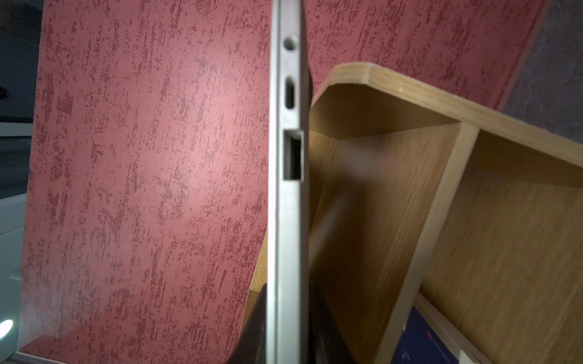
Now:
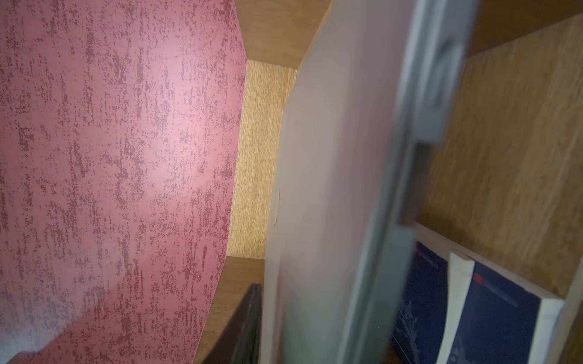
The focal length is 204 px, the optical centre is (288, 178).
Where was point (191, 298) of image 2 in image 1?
[203, 316]
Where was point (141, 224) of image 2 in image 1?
[174, 240]
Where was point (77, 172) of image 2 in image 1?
[131, 187]
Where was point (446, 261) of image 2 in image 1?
[457, 359]
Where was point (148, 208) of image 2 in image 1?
[183, 227]
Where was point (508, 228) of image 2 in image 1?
[514, 344]
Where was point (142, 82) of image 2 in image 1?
[200, 122]
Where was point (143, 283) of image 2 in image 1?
[164, 293]
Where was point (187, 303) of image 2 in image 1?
[198, 319]
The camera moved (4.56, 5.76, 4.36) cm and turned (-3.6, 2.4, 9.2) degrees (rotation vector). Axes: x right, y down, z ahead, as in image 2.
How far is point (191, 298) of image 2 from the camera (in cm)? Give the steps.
Same point in image 1: (203, 316)
Lens distortion: small, but non-square pixels can throw off triangulation
Estimated depth ~ 48.6 cm
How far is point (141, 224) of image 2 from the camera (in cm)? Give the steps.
Same point in image 1: (174, 240)
Lens distortion: small
Without the rotation = (174, 240) rotated by (3.6, -2.4, -9.2) degrees = (175, 246)
Shift in x = 175 - 141 = 34 px
Pixels from centre = 175 - 288 = -113 px
Depth = (focal length * move right - pixels from centre * move ahead) / shift = (204 * 4.56 - (-113) * 4.36) / 34 = (930.24 - (-492.68)) / 34 = 1422.92 / 34 = 41.9 cm
